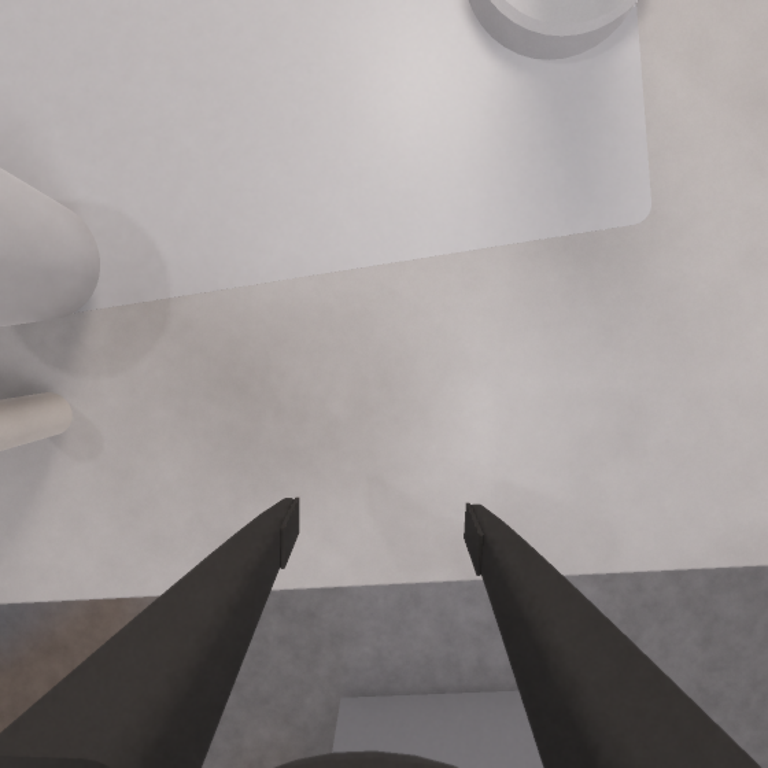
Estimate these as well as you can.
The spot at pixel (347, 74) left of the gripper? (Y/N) Y
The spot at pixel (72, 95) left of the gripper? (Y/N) Y
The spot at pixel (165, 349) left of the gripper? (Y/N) Y
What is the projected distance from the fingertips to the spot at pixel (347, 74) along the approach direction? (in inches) 3.5 inches
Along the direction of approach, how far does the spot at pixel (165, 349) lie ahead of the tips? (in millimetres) 84 millimetres
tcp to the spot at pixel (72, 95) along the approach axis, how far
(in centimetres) 9.1 centimetres
